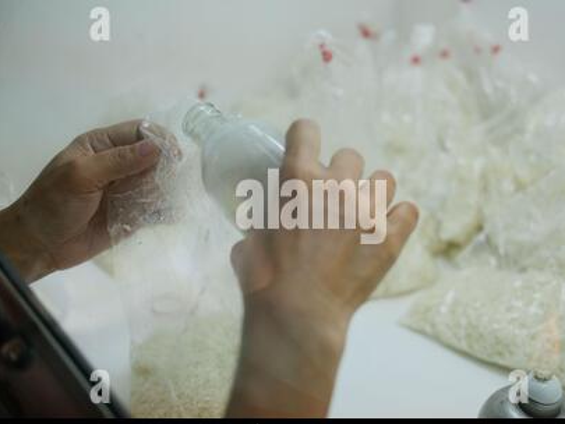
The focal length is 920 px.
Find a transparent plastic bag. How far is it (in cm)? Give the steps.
Position in the image: (176, 282)
Endpoints: (162, 115), (187, 416)
Apparent size = √((187 − 162)² + (416 − 115)²) = 302 px
Physical size ≈ 18.0 cm
Depth = focal length × physical size / apparent size = 920 × 18.0 / 302 = 54.8 cm
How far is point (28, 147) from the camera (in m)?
0.57
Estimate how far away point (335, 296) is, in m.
0.45
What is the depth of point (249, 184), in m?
0.48
